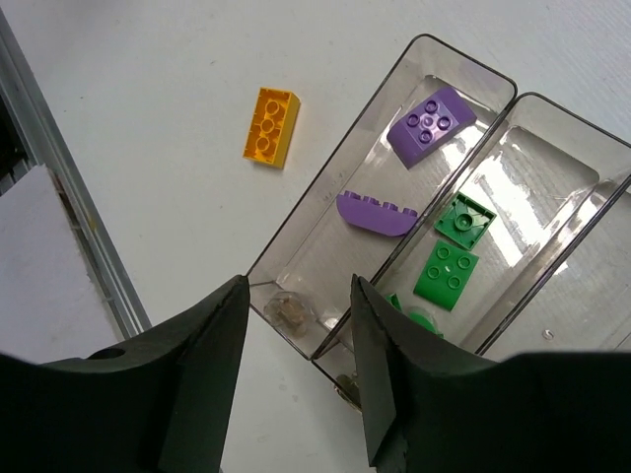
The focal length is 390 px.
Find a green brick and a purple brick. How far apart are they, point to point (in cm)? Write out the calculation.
Green brick: at (446, 275), depth ≈ 28.4 cm
Purple brick: at (444, 113), depth ≈ 28.5 cm
Difference across the image ≈ 12.0 cm
Depth difference = 28.5 - 28.4 = 0.1 cm
Distance = sqrt(difference across the image^2 + depth difference^2) = sqrt(12.0^2 + 0.1^2) = 12.0 cm
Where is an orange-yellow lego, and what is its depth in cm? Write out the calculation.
Position in the image: (277, 105)
Opposite edges: (262, 163), (281, 91)
Apparent span = sqrt((281 - 262)^2 + (163 - 91)^2) = 74 px
Actual span ≈ 6.4 cm
Depth = focal length * actual span / apparent span = 390 * 6.4 / 74 = 33.7 cm
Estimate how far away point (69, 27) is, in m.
0.444
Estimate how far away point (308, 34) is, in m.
0.345
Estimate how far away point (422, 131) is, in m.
0.287
